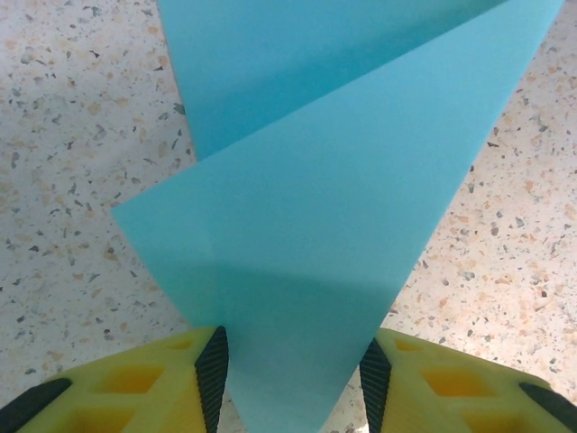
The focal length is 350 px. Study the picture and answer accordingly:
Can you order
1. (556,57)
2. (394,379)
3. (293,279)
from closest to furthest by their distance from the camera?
(394,379) → (293,279) → (556,57)

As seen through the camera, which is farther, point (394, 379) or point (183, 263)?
point (183, 263)

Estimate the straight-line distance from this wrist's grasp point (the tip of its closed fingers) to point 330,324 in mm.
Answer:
15

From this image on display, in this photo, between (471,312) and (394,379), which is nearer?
(394,379)

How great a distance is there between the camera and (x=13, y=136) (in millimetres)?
112

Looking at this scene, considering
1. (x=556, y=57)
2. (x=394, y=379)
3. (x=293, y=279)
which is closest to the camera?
(x=394, y=379)

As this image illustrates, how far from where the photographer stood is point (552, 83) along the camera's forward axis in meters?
0.129

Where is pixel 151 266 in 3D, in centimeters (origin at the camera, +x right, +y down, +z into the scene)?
(-4.3, 1.6, 10.9)

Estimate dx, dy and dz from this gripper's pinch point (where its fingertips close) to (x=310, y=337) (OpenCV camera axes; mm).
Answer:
(5, 2, 10)

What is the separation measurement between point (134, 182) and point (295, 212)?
0.054 meters

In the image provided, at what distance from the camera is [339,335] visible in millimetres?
102

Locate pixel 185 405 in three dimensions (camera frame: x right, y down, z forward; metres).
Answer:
(-0.019, 0.034, 0.063)

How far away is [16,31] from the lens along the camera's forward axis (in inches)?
4.56

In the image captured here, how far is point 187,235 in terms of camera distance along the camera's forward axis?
107 mm

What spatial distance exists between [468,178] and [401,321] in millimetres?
55

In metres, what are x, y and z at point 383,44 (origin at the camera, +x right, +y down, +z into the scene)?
(0.033, -0.059, 0.119)

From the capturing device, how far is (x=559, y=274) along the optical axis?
0.398ft

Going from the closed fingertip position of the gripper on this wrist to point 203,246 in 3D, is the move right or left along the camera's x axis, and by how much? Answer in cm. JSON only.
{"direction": "left", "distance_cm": 2.7}

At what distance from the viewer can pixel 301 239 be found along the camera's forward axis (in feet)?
0.340

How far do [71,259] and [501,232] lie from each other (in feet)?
0.470

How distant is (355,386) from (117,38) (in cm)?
14.0

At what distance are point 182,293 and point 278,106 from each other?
0.068 m

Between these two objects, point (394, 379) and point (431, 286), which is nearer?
point (394, 379)

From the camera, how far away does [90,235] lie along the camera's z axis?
0.111 m

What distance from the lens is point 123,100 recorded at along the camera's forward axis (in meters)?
0.116

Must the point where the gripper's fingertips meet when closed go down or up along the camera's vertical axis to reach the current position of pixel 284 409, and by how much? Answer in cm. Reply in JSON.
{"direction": "down", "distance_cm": 2.6}

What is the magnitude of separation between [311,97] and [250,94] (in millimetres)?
21
